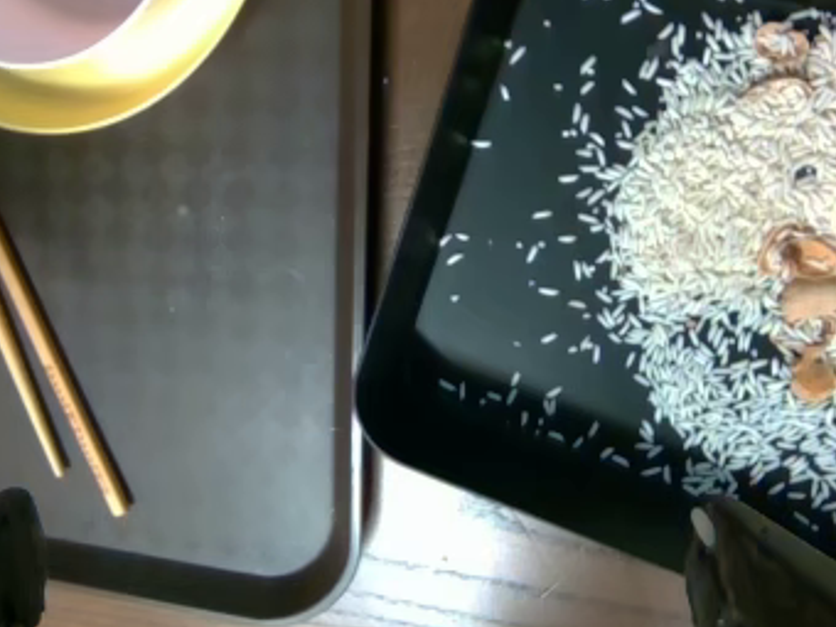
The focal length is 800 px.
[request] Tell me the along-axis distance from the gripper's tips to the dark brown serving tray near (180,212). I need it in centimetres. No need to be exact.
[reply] Roughly 22 centimetres ahead of the tips.
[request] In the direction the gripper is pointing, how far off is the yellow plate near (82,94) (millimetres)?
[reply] Looks like 231 millimetres.
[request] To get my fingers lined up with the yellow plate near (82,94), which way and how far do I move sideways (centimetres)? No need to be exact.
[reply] About 11 centimetres to the left, I think.
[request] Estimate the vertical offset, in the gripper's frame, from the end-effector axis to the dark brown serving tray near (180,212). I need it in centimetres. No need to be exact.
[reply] It's 4 centimetres down.
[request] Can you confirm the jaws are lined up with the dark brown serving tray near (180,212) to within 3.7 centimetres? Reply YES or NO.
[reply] NO
